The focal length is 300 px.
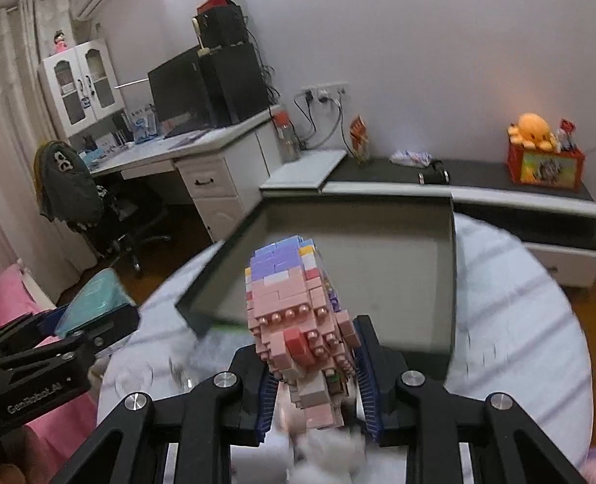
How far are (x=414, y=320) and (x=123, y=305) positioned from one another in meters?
0.255

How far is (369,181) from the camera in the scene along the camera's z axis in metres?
1.209

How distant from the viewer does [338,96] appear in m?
1.305

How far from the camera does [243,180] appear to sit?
4.155 feet

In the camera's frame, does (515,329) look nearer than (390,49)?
Yes

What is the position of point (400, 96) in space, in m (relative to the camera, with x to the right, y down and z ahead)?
(0.447, -0.656, 1.176)

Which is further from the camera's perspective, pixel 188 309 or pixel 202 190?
pixel 202 190

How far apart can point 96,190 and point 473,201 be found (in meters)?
1.879

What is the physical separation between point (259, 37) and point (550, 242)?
5.265 ft

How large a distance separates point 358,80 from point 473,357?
1.308m

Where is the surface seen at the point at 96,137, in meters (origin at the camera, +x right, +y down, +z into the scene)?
(-1.653, -0.857, 1.945)

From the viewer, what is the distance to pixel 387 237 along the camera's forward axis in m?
0.394

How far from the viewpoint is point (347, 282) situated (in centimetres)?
34.5

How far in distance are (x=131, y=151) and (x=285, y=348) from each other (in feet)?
6.964

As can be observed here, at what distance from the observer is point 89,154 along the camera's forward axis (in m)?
1.862

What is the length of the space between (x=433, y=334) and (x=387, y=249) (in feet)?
0.465

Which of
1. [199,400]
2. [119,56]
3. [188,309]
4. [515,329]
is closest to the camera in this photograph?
[199,400]

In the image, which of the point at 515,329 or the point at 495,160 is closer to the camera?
the point at 515,329

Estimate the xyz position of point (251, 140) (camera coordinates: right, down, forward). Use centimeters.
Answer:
(-21.0, -45.4, 128.8)

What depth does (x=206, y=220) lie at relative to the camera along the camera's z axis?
142.8 cm

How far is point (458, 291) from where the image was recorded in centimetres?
28.7

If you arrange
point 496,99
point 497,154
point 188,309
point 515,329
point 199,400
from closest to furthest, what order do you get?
point 199,400 → point 515,329 → point 188,309 → point 496,99 → point 497,154

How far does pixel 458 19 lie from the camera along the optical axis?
836 mm
